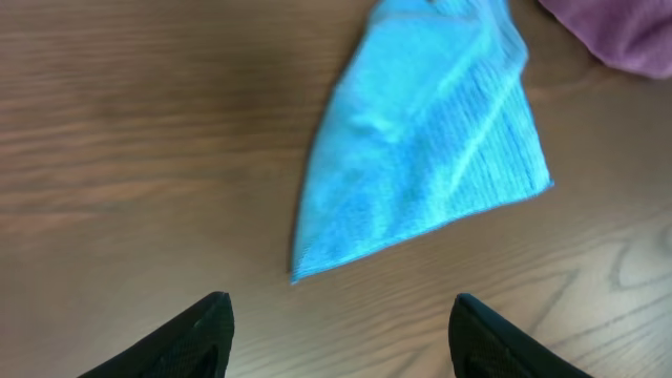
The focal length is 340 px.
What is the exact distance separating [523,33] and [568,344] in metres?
0.34

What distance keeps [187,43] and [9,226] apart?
0.580 ft

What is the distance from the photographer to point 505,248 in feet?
1.08

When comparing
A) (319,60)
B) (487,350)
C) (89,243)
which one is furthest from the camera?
(319,60)

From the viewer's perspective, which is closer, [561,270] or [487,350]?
[487,350]

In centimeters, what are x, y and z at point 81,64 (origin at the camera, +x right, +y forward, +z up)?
(-18.9, 24.7, 9.2)

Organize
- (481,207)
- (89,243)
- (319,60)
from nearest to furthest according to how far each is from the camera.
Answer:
1. (89,243)
2. (319,60)
3. (481,207)

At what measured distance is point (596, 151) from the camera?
0.39m

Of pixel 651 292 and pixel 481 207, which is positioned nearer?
pixel 481 207

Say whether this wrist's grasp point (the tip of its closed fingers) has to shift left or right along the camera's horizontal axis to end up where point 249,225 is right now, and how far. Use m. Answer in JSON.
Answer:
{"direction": "left", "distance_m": 0.069}

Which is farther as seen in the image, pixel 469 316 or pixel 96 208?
pixel 96 208

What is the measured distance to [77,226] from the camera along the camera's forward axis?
0.758 ft

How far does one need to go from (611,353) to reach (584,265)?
0.09 meters

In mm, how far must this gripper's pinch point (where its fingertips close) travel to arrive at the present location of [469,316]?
35

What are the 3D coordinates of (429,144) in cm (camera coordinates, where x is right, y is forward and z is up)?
(8.3, 31.2, 4.2)

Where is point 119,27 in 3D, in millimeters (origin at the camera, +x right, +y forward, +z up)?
(-169, 258, 124)

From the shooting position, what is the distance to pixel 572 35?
1.333ft

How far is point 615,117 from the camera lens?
15.97 inches

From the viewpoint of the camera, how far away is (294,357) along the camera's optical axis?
0.850ft

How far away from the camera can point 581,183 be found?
1.223 feet

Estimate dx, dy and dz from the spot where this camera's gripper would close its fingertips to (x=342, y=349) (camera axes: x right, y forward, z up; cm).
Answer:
(0.4, 17.5, -9.3)

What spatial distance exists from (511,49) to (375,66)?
16.4cm

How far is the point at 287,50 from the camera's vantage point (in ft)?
0.97

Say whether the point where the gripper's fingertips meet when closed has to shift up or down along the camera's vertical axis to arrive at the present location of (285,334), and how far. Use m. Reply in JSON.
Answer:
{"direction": "down", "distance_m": 0.077}

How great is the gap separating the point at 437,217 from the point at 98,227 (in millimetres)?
267

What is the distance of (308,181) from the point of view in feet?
0.92

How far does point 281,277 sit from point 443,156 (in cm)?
18.1
